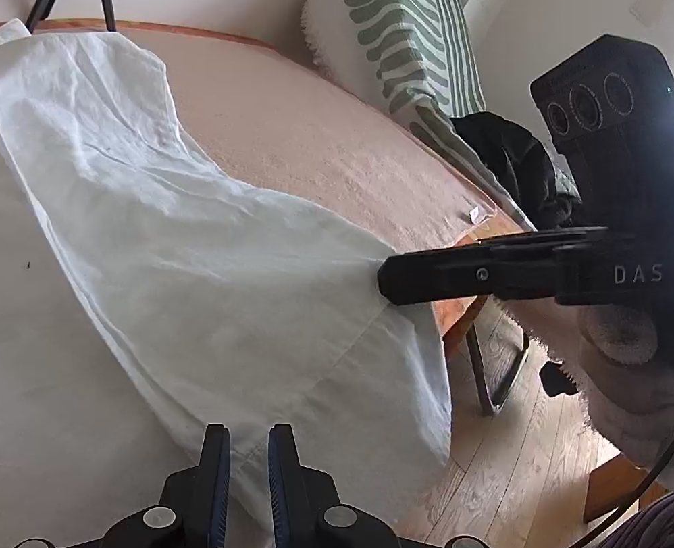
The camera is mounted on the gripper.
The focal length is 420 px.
<question>How far is the point at (1,260) from me, looking through this camera? Use inches.</question>
<answer>4.8 inches</answer>
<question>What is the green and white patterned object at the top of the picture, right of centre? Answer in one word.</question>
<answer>Cushion</answer>
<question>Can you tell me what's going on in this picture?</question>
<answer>A black gripper on the right holds the edge of a white cloth spread over a pinkish surface, while another gripper's two jaws point in from the bottom.</answer>
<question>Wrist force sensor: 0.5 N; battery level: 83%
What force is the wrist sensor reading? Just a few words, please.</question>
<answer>It reads 0.5 N.</answer>
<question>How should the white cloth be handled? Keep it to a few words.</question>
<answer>Pinch its edge and lift gently.</answer>
